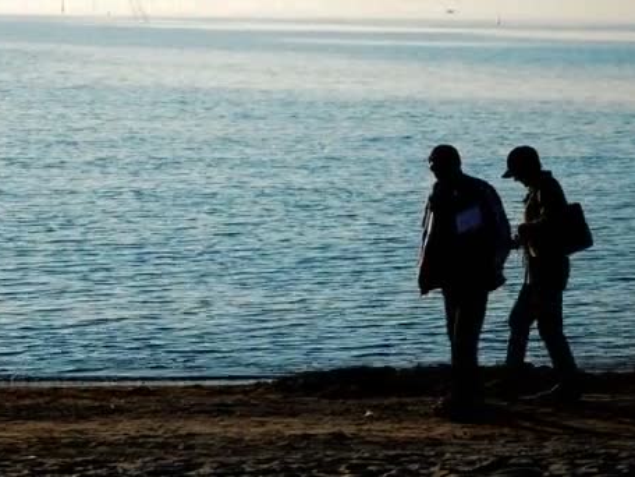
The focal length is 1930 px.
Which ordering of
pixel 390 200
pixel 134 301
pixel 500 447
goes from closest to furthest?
pixel 500 447, pixel 134 301, pixel 390 200

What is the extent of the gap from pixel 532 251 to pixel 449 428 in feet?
4.24

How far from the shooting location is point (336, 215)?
35756mm

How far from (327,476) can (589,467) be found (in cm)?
140

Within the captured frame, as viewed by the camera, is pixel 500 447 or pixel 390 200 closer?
pixel 500 447

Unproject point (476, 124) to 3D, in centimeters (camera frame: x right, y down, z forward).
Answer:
(567, -404, 6888)

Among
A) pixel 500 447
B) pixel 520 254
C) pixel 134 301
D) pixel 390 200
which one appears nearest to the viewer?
pixel 500 447

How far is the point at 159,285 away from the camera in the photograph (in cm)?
2520

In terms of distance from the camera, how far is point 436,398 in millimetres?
13237

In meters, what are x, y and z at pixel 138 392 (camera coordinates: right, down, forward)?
(-1.30, 1.12, 14.04)

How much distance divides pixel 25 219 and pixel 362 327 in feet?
46.0

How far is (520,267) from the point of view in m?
27.4

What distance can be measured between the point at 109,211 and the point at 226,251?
291 inches

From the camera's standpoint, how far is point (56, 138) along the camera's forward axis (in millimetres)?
61190

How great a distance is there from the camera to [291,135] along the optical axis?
2481 inches

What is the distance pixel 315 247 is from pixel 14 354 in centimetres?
1149

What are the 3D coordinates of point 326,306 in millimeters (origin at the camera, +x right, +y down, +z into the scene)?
(109, 811, 23237)

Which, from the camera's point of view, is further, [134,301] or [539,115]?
[539,115]

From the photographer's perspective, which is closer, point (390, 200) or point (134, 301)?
point (134, 301)

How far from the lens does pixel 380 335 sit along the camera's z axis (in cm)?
2090

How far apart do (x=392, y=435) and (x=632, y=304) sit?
41.8ft

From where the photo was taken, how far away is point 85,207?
37.0 m

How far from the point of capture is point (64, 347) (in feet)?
64.6
